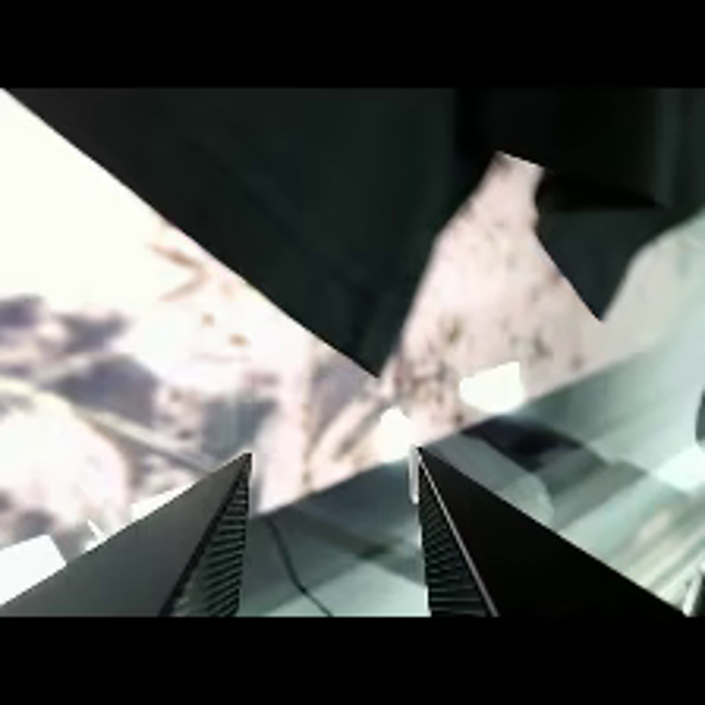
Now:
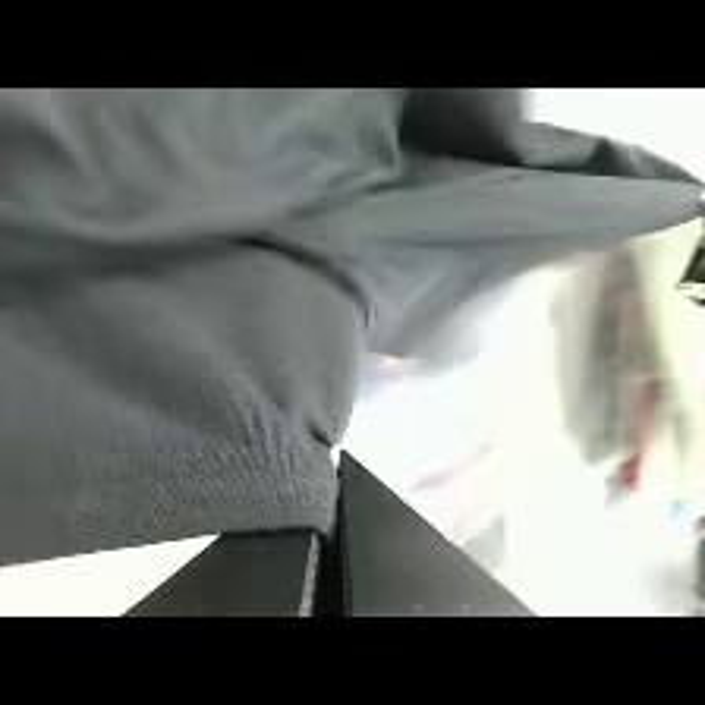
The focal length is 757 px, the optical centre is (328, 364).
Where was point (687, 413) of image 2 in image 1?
out of view
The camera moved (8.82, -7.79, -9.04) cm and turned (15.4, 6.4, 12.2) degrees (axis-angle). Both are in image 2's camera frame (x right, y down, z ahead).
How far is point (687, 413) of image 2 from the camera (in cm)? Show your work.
Match in image 1: out of view, so can't triangulate
Depth by eye ≈ 76.0 cm
